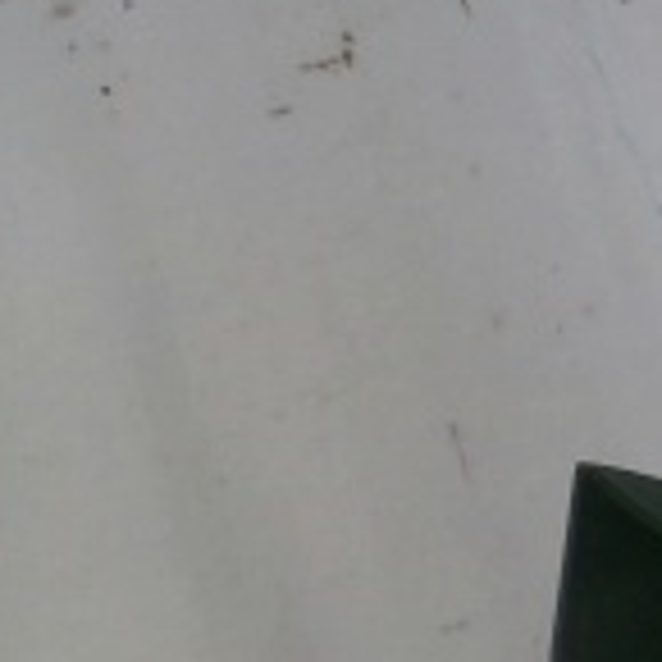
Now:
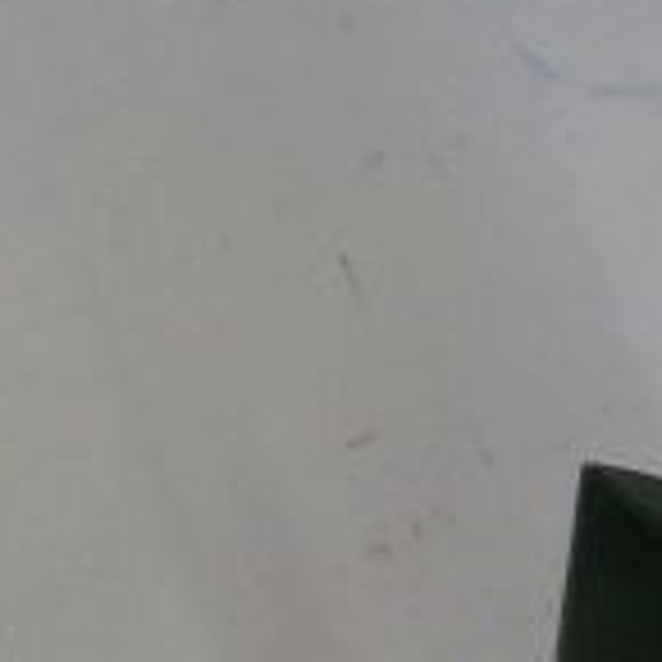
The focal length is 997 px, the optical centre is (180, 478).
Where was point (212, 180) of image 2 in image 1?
[317, 330]
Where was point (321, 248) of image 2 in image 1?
[428, 413]
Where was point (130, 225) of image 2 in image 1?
[225, 372]
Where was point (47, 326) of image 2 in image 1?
[129, 472]
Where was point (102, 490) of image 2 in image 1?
[172, 653]
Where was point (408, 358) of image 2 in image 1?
[512, 539]
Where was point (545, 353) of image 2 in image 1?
hidden
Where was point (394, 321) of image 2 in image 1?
[500, 498]
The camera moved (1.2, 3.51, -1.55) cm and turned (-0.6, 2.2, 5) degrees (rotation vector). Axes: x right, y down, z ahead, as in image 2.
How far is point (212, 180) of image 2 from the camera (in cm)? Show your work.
In image 1: (317, 330)
Lens distortion: small
With the camera's turn undone = (317, 330) rotated by (0.6, -2.2, -5) degrees = (265, 310)
Shift in y = 310 - 180 = 130 px
Pixels from centre = 310 - 478 = -168 px
Depth = (focal length * move down - pixels from centre * move ahead) / shift = (997 * 3.51 - (-168) * (-1.55)) / 130 = (3499.47 - 260.4) / 130 = 3239.07 / 130 = 24.9 cm
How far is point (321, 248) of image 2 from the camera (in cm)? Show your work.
In image 1: (428, 413)
Lens distortion: small
With the camera's turn undone = (428, 413) rotated by (0.6, -2.2, -5) degrees = (381, 384)
Shift in y = 384 - 248 = 136 px
Pixels from centre = 384 - 478 = -94 px
Depth = (focal length * move down - pixels from centre * move ahead) / shift = (997 * 3.51 - (-94) * (-1.55)) / 136 = (3499.47 - 145.7) / 136 = 3353.77 / 136 = 24.7 cm
